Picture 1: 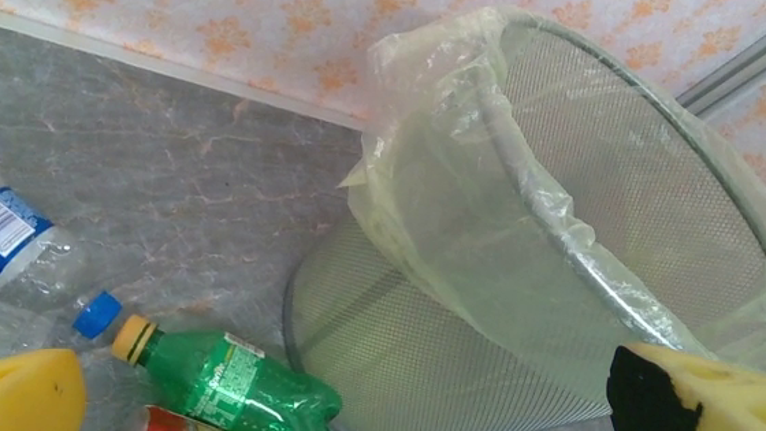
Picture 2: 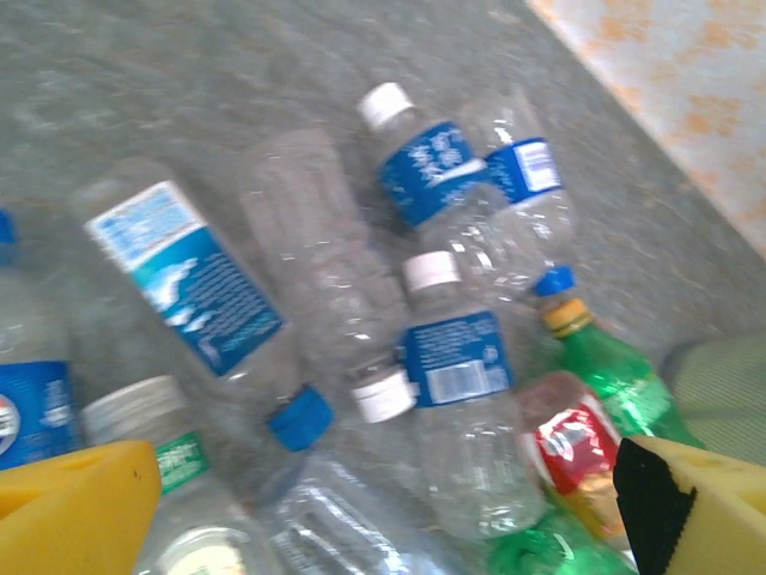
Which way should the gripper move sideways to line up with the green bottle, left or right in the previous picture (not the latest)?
left

